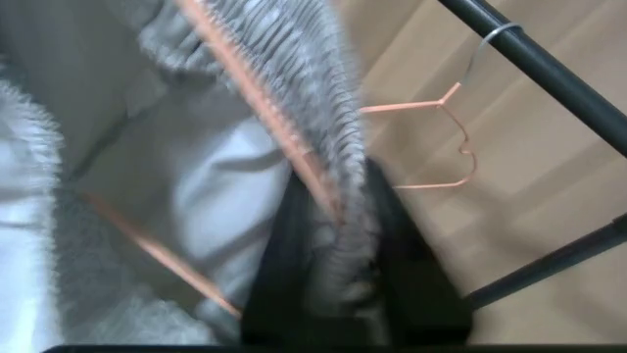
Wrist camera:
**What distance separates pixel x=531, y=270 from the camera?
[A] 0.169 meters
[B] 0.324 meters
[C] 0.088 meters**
[B]

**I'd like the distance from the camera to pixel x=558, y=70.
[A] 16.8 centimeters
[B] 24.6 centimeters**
[B]

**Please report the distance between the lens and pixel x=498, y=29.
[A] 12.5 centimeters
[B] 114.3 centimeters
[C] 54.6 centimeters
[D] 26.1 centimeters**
[D]

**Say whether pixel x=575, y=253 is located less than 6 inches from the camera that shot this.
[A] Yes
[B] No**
[B]

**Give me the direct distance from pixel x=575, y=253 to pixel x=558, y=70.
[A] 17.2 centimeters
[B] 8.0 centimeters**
[A]

